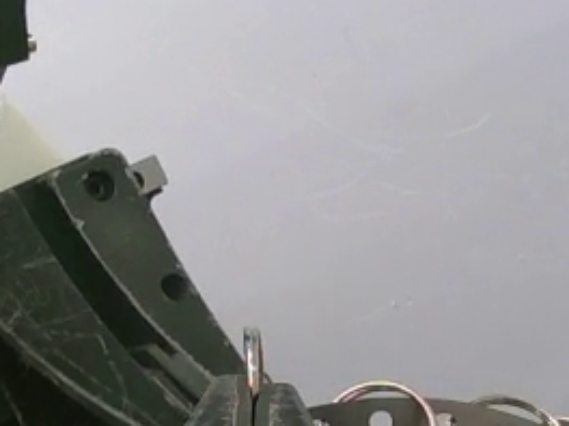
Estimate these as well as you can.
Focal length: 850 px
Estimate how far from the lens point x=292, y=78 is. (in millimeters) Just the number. 747
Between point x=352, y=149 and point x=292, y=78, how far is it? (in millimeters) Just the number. 82
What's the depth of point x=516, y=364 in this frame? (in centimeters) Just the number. 80.4
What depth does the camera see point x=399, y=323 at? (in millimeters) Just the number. 777
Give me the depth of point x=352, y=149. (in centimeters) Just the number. 76.2
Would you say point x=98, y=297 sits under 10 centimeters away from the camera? no
